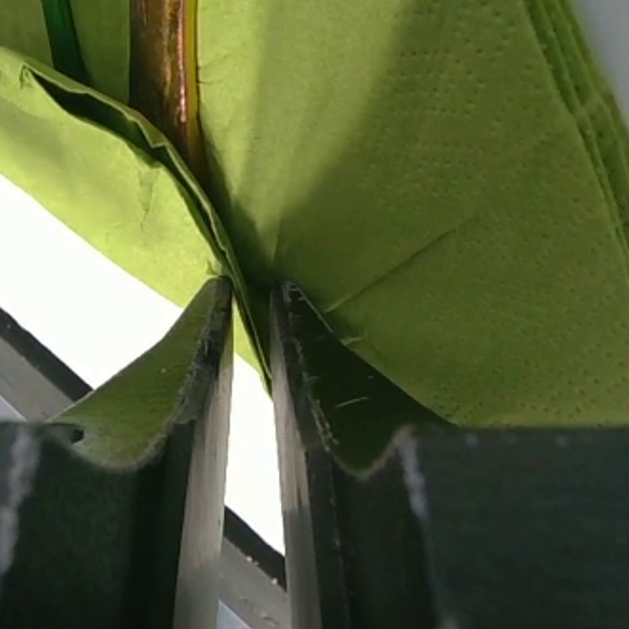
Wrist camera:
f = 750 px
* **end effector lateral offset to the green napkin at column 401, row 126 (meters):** right: 0.020
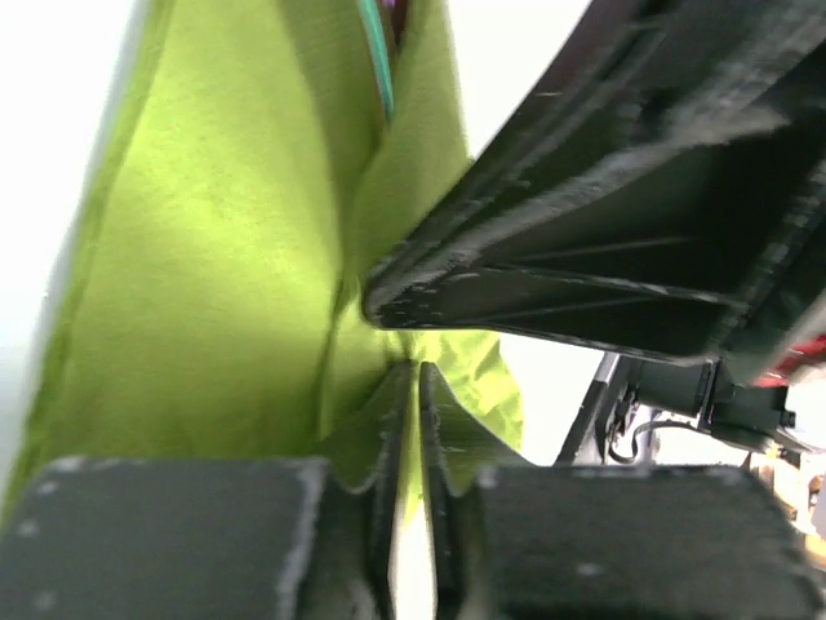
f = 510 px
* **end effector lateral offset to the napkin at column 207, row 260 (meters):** left: 0.036
